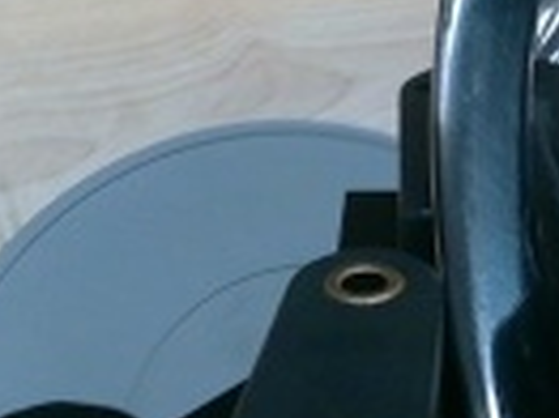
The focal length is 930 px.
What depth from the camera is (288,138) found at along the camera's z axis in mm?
230

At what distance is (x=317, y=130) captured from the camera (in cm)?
23.2

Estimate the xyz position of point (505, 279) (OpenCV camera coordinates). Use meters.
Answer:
(0.021, 0.006, 0.082)

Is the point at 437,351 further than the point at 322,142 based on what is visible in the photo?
No

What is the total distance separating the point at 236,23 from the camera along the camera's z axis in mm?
246

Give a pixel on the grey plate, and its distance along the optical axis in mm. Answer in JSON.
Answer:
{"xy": [147, 304], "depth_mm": 207}

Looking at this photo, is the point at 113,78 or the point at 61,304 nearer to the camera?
the point at 61,304

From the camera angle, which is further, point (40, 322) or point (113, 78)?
point (113, 78)

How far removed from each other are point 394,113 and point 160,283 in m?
0.076

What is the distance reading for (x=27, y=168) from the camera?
220 mm

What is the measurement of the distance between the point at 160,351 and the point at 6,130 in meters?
0.063

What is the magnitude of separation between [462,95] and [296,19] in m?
0.168

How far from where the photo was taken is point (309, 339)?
0.242 ft

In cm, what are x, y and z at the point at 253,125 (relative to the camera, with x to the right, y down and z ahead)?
(-0.5, -2.0, 23.0)

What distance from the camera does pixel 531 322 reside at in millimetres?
81

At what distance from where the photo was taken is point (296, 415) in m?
0.065

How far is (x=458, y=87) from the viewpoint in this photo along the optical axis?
87 mm
